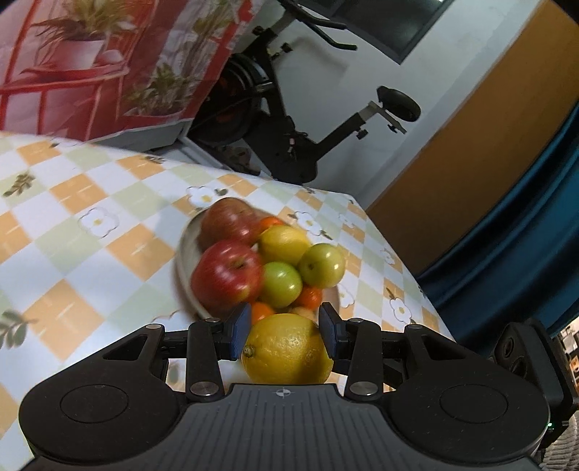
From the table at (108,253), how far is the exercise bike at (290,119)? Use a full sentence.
The distance of the table at (108,253) from the exercise bike at (290,119) is about 96.0 cm.

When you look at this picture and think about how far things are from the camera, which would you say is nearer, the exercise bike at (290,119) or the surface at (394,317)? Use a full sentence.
Measured from the camera, the closer of the exercise bike at (290,119) and the surface at (394,317) is the surface at (394,317).

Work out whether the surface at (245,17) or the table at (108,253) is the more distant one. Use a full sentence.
Between the surface at (245,17) and the table at (108,253), the more distant from the lens is the surface at (245,17).

